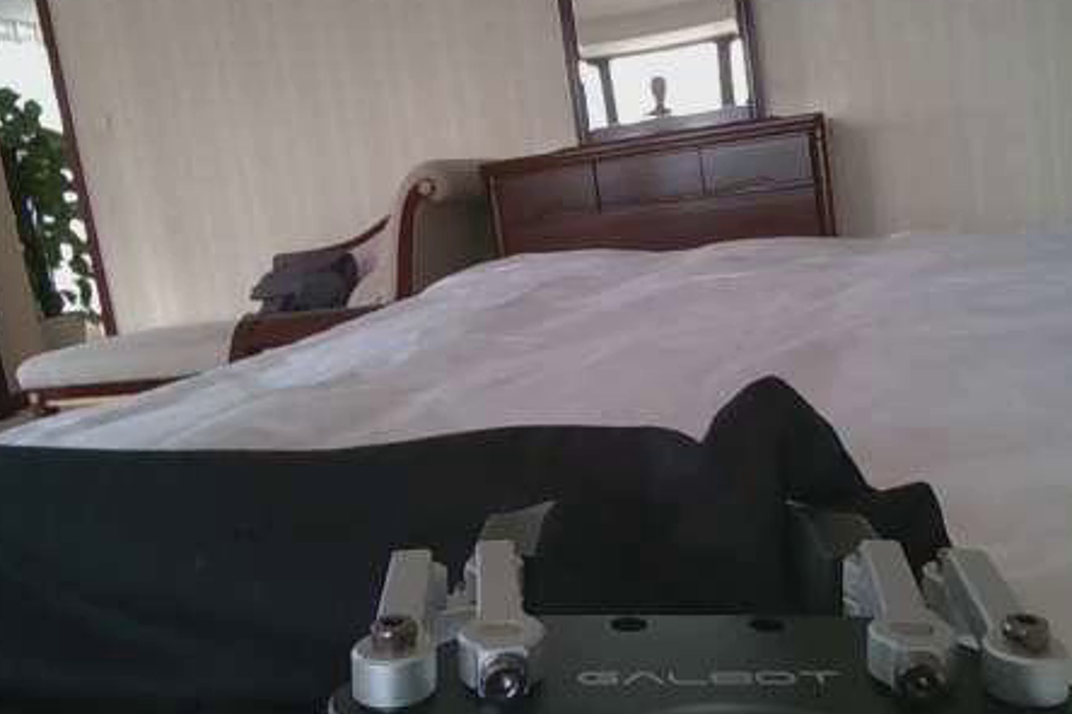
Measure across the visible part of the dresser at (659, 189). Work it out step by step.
Actual span ≈ 114.1 cm
Edges: (491, 204), (830, 174)
Span in pixels = √((830 - 491)² + (204 - 174)²) = 340 px
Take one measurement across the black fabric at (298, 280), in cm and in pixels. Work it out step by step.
Actual span ≈ 37.9 cm
Edges: (256, 283), (354, 277)
Span in pixels = √((354 - 256)² + (283 - 277)²) = 98 px
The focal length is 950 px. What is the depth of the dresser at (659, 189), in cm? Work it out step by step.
Distance = focal length × actual span / span in pixels = 950 × 114.1 / 340 = 318.8 cm
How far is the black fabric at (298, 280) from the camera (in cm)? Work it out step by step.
Distance = focal length × actual span / span in pixels = 950 × 37.9 / 98 = 367.4 cm
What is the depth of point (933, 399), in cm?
49.8
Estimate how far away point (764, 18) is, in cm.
339.6
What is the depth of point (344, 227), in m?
3.953
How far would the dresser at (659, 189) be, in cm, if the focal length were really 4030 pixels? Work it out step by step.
Distance = focal length × actual span / span in pixels = 4030 × 114.1 / 340 = 1352.4 cm
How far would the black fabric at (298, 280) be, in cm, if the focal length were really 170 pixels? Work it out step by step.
Distance = focal length × actual span / span in pixels = 170 × 37.9 / 98 = 65.7 cm
